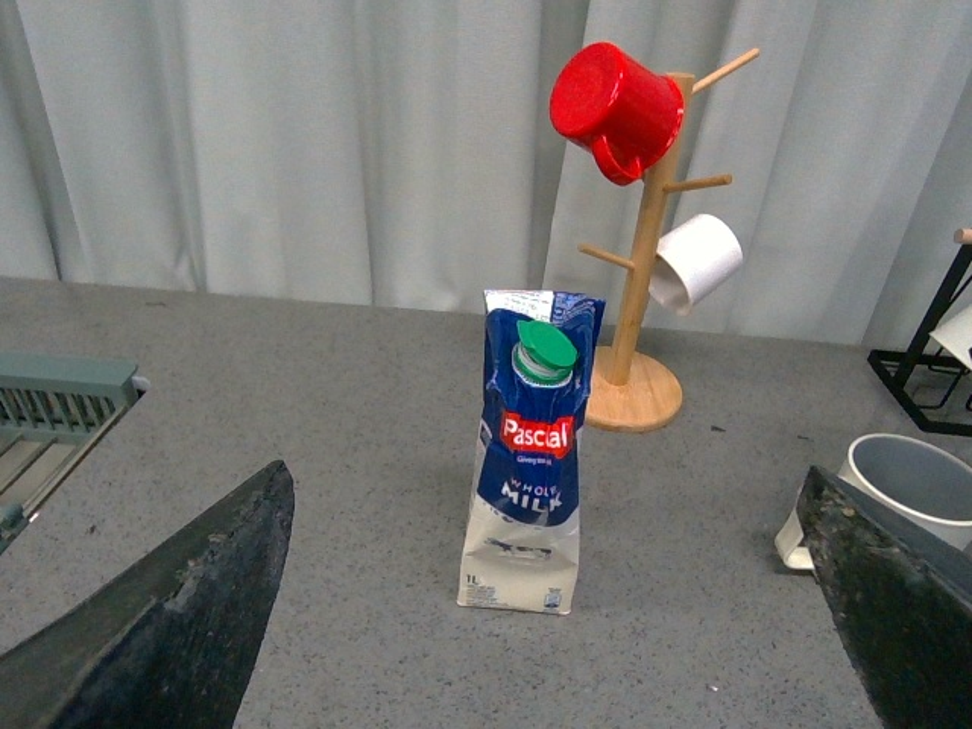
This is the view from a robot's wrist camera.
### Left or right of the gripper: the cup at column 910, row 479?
right

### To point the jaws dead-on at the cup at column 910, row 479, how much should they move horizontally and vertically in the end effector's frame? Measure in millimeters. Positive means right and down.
[287, 203]

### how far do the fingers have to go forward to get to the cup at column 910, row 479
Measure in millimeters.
248

